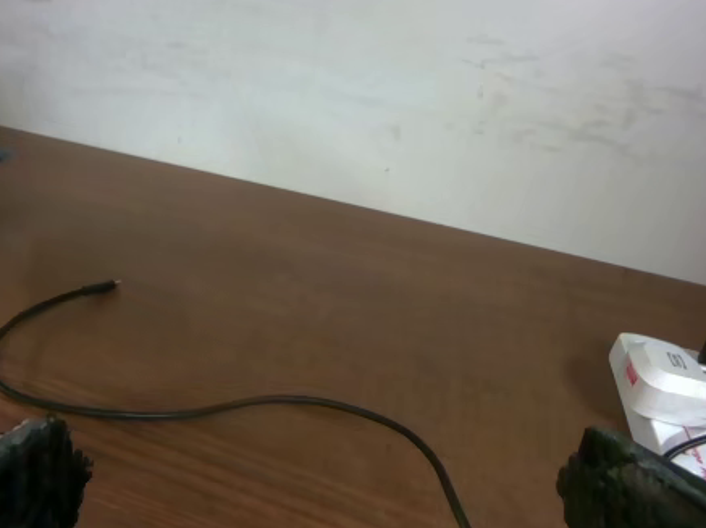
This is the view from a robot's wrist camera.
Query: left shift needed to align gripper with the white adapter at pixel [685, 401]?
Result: No.
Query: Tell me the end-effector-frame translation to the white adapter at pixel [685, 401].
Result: Right: 220 mm / down: 145 mm / forward: 185 mm.
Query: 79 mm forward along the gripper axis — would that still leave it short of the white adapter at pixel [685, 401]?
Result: Yes.
